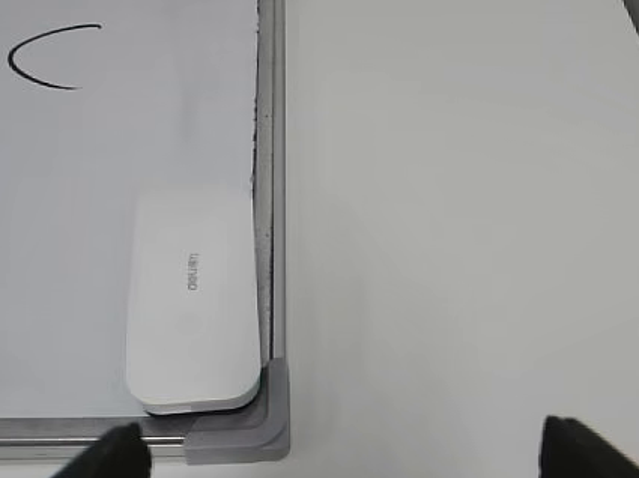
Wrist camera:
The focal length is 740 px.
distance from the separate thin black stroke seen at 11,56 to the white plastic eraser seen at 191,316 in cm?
26.0
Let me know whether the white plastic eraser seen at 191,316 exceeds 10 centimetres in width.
no
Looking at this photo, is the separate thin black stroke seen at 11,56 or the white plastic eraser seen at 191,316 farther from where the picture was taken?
separate thin black stroke
